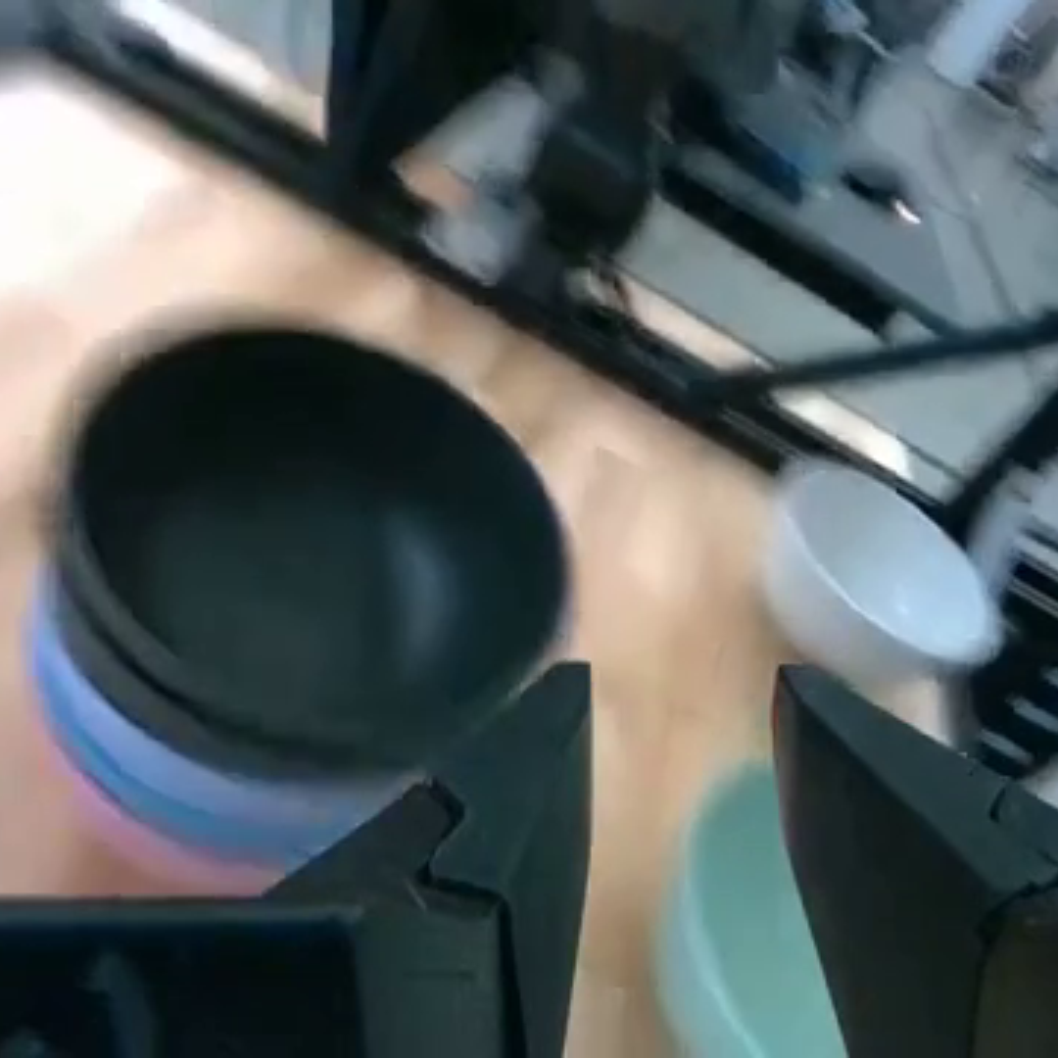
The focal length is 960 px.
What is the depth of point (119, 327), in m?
0.497
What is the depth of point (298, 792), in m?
0.237
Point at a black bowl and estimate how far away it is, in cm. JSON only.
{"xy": [312, 533], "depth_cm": 32.2}
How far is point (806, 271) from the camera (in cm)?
92.2
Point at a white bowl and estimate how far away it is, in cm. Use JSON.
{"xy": [915, 589], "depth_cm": 59.4}
